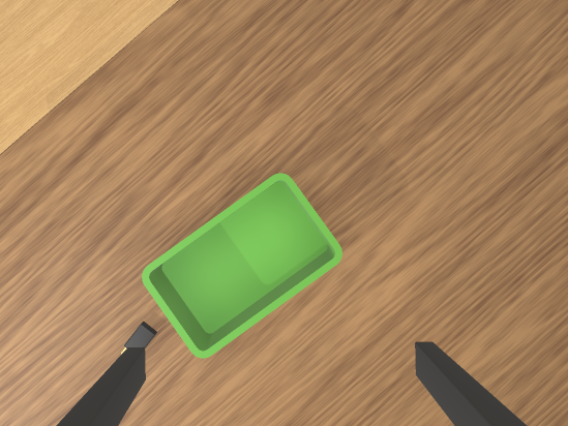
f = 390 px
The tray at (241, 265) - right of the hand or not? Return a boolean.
False
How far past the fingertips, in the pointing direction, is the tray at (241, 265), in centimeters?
~26.3 cm
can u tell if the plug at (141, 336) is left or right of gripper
Left
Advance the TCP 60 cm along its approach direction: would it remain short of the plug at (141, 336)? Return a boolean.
False
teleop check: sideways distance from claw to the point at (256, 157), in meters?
0.015 m left
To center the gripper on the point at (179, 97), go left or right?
Left
